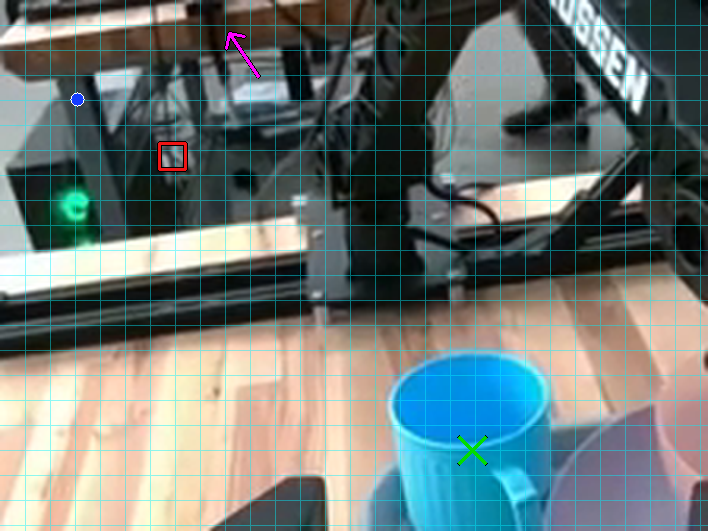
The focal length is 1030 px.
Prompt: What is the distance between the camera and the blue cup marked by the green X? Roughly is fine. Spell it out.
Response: fifty-one centimetres

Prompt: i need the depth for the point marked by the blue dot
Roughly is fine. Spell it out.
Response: one hundred ninety-three centimetres

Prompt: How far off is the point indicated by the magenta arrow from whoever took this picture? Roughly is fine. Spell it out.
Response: one hundred seventy-eight centimetres

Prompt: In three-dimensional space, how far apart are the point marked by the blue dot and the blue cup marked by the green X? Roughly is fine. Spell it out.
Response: one hundred fifty-eight centimetres

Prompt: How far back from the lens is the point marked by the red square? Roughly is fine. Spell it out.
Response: two hundred forty-six centimetres

